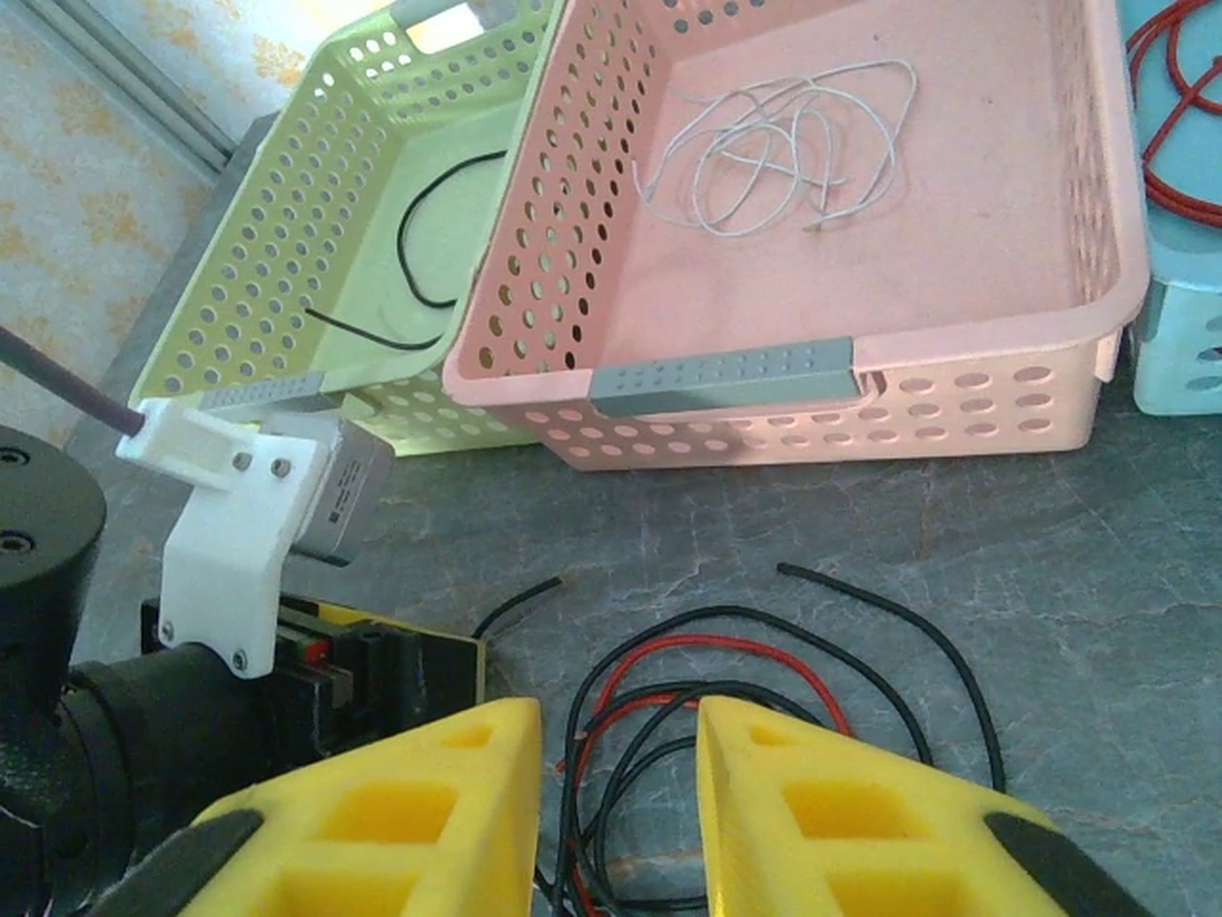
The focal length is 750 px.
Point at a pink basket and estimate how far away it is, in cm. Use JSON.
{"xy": [999, 329], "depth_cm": 17.6}
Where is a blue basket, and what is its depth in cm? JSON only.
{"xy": [1177, 333], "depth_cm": 18.7}
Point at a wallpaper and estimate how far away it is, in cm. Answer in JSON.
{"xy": [100, 199], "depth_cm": 66.5}
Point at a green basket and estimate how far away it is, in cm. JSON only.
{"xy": [384, 115], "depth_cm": 51.8}
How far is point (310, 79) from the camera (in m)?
0.47
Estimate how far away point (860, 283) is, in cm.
30.0
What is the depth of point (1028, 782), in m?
0.20
